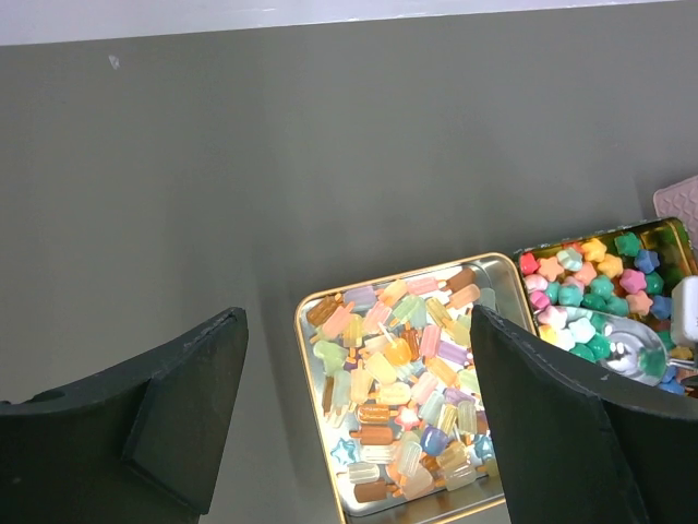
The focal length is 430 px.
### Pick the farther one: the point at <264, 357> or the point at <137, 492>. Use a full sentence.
When the point at <264, 357> and the point at <137, 492> are compared by camera distance, the farther is the point at <264, 357>.

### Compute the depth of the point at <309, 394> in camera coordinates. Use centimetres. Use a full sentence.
The camera sees the point at <309, 394> at a depth of 35.8 cm.

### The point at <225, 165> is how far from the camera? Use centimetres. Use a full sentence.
The point at <225, 165> is at a depth of 38.3 cm.

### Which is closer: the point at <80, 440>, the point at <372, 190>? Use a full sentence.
Out of the point at <80, 440> and the point at <372, 190>, closest to the camera is the point at <80, 440>.

